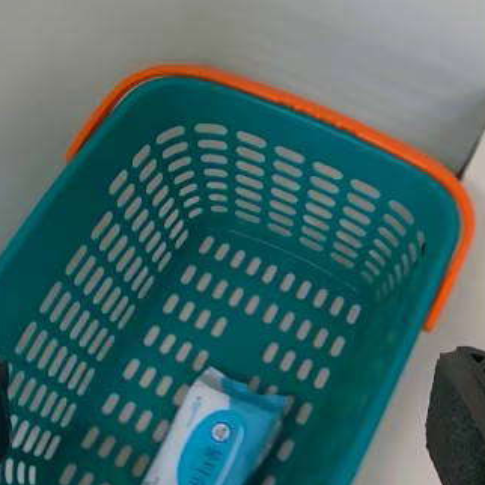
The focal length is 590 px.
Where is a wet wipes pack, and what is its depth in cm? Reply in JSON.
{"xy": [207, 466], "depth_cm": 47.7}
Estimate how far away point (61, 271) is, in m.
0.431
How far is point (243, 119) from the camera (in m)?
0.463
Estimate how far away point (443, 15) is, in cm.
47.5
